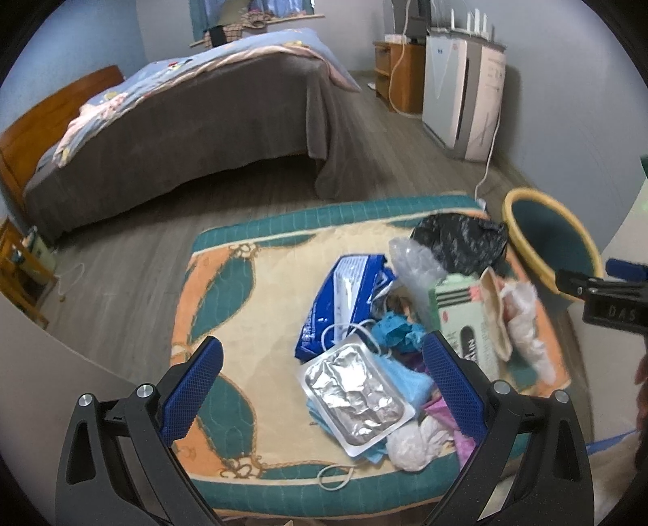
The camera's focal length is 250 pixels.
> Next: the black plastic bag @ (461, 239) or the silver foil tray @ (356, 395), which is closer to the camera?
the silver foil tray
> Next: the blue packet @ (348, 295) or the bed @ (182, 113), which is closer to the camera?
the blue packet
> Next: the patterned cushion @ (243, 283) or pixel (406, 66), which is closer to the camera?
the patterned cushion @ (243, 283)
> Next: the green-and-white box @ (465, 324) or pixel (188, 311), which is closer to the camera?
the green-and-white box @ (465, 324)
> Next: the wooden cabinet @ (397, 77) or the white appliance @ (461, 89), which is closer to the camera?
the white appliance
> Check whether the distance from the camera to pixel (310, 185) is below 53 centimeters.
no
